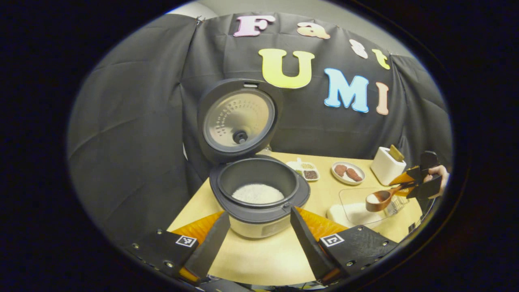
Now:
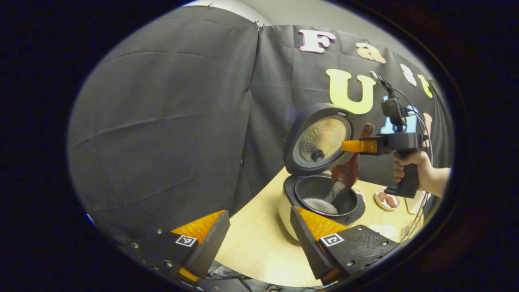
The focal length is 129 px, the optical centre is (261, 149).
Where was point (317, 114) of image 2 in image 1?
[217, 91]
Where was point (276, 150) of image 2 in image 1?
hidden
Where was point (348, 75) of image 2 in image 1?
[283, 52]
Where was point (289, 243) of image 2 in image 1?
[240, 237]
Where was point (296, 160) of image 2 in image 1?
[214, 146]
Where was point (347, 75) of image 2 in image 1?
[282, 52]
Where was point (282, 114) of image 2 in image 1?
hidden
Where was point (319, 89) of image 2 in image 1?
[252, 70]
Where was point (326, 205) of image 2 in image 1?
[268, 190]
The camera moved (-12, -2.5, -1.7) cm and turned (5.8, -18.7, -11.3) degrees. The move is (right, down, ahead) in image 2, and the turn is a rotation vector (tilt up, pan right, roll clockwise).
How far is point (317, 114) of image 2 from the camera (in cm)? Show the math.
In image 1: (217, 91)
Lens distortion: too large to triangulate
Depth by eye ~ 27.8 cm
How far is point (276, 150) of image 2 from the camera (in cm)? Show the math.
In image 1: hidden, so can't triangulate
Depth by eye ~ 89.8 cm
